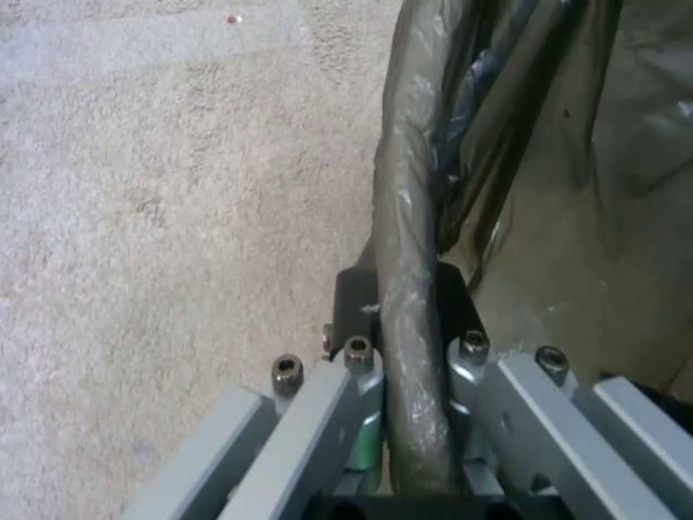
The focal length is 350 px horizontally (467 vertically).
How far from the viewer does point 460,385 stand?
0.321ft

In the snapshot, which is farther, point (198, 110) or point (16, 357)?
point (198, 110)

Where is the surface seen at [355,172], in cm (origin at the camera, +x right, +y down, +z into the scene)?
(0.8, -6.5, 33.5)

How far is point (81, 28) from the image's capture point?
0.327 meters

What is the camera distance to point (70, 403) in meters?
0.259

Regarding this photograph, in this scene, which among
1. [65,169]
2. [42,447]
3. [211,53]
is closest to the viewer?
[42,447]

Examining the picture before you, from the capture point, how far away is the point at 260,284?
297 mm

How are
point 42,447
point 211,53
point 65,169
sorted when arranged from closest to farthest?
point 42,447 → point 65,169 → point 211,53

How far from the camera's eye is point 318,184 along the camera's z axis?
326mm

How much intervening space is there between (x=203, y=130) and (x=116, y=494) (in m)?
0.228

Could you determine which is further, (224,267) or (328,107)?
(328,107)

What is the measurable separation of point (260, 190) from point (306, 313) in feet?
0.304

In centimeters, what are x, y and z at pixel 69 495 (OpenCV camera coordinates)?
(-19.3, 12.0, 24.6)

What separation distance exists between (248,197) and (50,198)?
0.159 m

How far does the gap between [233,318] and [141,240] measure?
0.092m

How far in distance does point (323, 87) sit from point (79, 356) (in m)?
0.270

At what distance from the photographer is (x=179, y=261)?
29.2 centimetres

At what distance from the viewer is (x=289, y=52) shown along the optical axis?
1.156ft

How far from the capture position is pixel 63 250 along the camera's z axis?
11.12 inches

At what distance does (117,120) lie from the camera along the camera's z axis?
1.024ft

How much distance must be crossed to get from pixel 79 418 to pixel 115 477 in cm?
4.3

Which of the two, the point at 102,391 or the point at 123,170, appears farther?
the point at 123,170

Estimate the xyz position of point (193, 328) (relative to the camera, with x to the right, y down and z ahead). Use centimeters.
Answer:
(-12.2, 3.8, 28.2)
